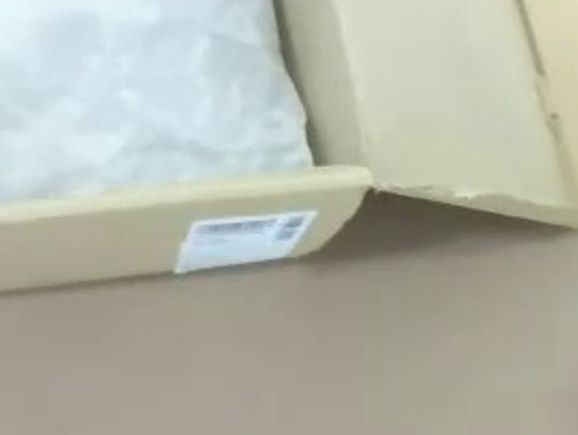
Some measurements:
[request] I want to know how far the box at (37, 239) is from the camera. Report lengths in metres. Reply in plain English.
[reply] The box at (37, 239) is at a depth of 0.278 metres.
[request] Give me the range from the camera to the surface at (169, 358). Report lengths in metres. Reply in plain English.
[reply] From the viewpoint of this photo, the surface at (169, 358) is 0.364 metres away.
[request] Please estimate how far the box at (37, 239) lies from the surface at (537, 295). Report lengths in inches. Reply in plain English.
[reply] The distance from the box at (37, 239) to the surface at (537, 295) is 10.9 inches.
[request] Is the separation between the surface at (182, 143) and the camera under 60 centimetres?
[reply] yes
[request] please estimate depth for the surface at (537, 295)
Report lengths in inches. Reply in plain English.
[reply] From the viewpoint of this photo, the surface at (537, 295) is 16.6 inches away.
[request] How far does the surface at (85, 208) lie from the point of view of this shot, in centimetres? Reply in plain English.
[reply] The surface at (85, 208) appears at a camera distance of 25.5 centimetres.
